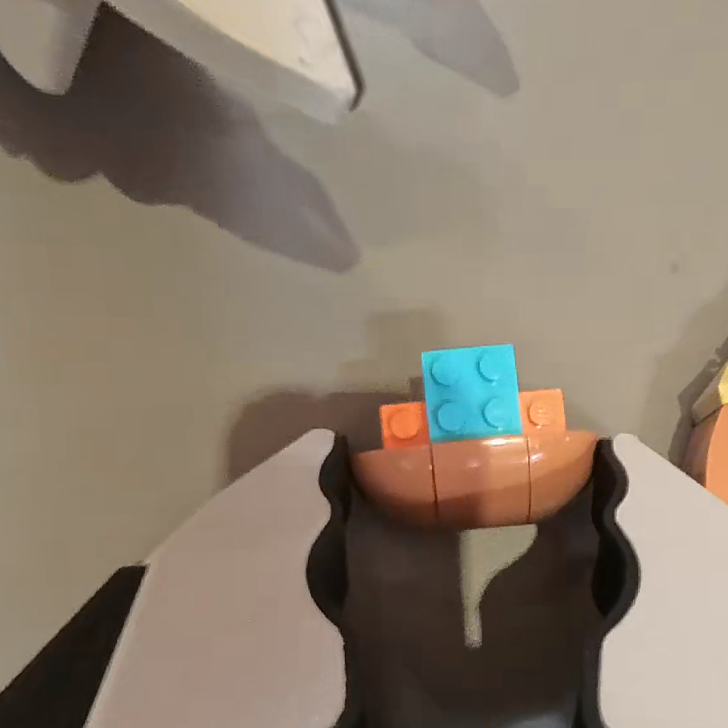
nearer to lens (the spot at pixel (247,720) / the spot at pixel (357,25)) - the spot at pixel (247,720)
more remote of the spot at pixel (77,44) and the spot at pixel (672,578) - the spot at pixel (77,44)
the spot at pixel (640,594) observed depth - 3.2 inches
depth at the spot at pixel (704,448) - 4.9 inches
depth reading for the spot at pixel (100,429) - 6.2 inches
Euclidean distance the spot at pixel (77,44) to the spot at pixel (672,578) - 4.4 inches
